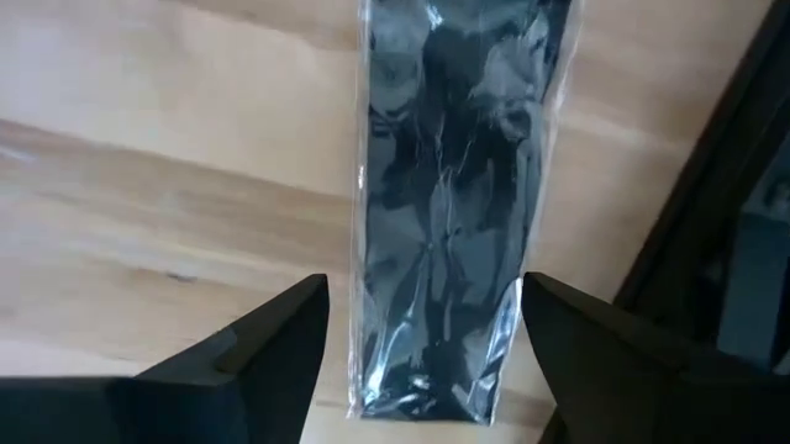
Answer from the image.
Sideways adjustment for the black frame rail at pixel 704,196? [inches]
Right: 3.6 in
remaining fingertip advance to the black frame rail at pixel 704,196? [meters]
0.030 m
